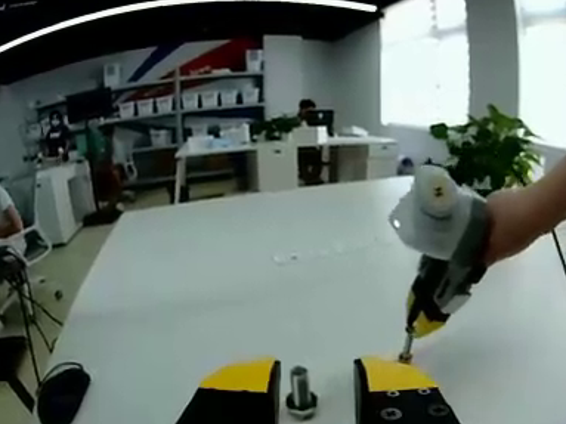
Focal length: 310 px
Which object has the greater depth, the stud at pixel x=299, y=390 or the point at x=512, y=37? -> point at x=512, y=37
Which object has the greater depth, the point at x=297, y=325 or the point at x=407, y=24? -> point at x=407, y=24
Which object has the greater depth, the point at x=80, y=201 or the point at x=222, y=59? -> point at x=222, y=59
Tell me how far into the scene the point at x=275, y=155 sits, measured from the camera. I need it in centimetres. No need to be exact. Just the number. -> 313
